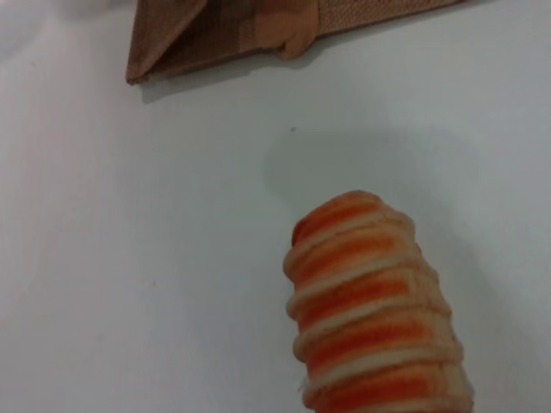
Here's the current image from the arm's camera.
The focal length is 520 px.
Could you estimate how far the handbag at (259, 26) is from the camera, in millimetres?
304 mm
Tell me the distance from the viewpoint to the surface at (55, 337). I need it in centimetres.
27.2 cm
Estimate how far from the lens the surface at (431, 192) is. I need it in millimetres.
245 mm
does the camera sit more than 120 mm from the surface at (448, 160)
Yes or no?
yes
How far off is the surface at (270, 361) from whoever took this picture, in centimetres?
23.4 cm
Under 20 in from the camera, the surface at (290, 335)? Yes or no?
yes
